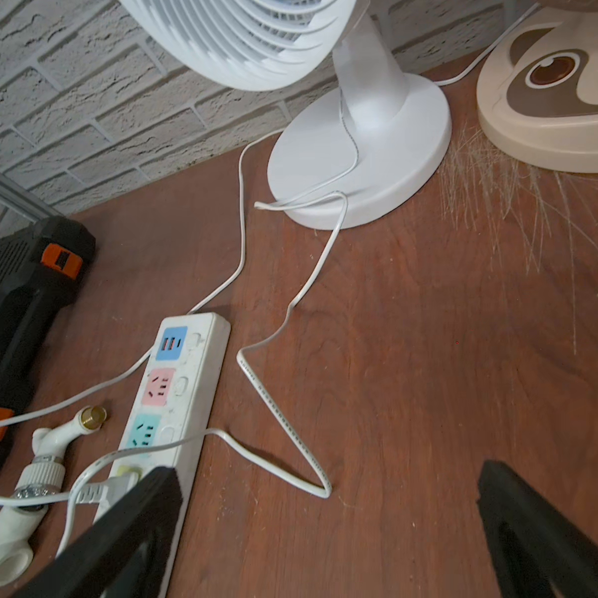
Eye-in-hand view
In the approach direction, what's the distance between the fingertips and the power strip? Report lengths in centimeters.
20 cm
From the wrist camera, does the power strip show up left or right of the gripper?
left
